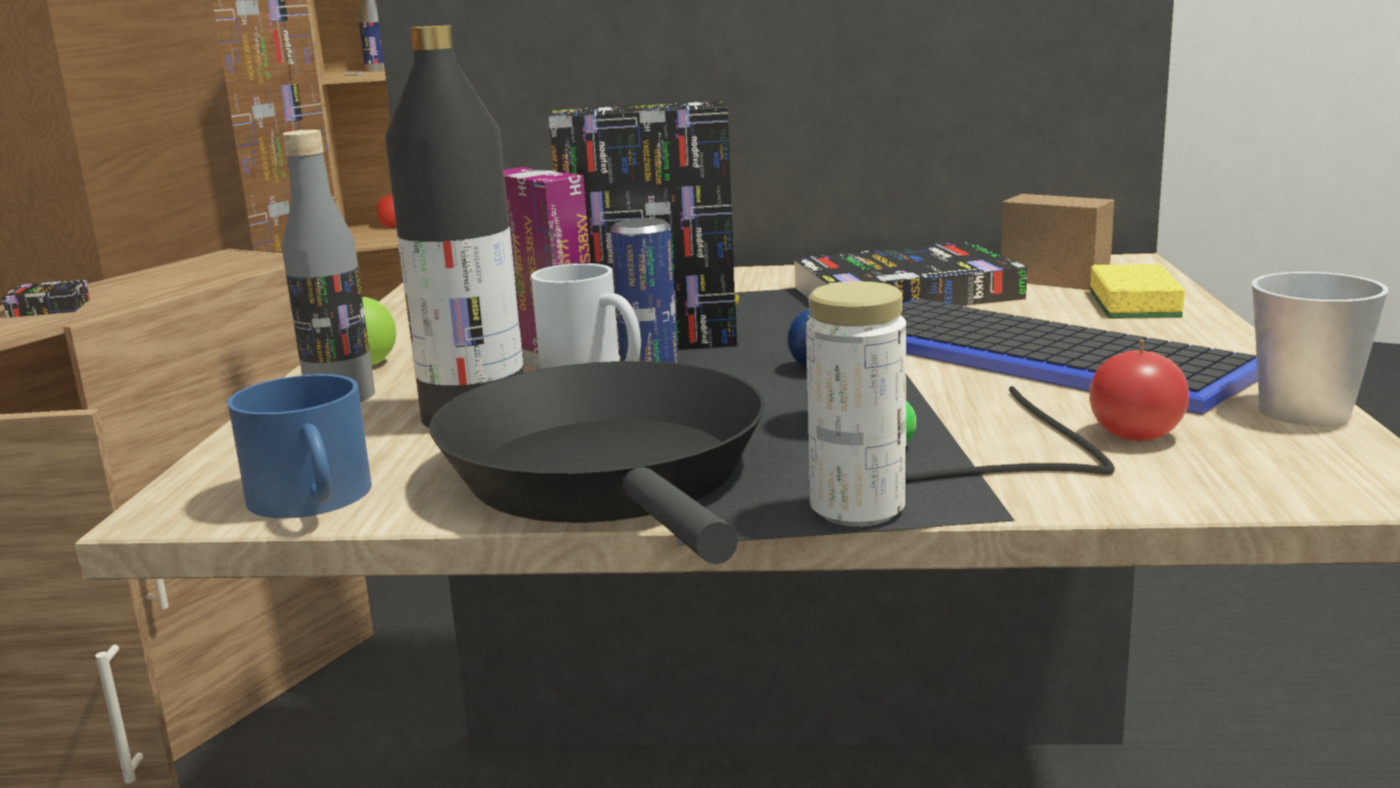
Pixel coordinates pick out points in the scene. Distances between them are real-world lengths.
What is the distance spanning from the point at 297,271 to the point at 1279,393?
2.569ft

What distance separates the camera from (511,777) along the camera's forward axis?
173.2 cm

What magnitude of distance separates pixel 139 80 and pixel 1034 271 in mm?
1700

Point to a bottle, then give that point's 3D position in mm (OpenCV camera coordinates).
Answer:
[451,228], at (-189, -126, 943)

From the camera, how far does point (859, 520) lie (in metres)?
0.780

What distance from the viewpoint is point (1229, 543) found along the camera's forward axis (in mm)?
771

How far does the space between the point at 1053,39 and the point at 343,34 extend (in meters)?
1.503

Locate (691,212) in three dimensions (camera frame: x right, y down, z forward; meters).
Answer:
(-0.008, -0.167, 1.143)

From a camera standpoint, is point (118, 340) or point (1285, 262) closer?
point (118, 340)

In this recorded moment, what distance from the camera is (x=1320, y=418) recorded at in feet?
2.998

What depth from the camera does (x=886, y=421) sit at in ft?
2.506

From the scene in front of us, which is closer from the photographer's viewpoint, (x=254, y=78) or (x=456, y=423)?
(x=456, y=423)

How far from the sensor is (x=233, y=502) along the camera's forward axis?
2.883 ft

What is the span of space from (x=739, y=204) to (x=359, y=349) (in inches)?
23.82

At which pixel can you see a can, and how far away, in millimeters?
[645, 286], 1083 millimeters

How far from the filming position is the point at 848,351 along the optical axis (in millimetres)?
746

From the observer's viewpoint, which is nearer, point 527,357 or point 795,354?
point 795,354

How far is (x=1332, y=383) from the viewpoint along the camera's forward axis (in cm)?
90.1

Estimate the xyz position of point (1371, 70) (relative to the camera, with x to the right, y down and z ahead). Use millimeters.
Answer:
(1762, -849, 3253)
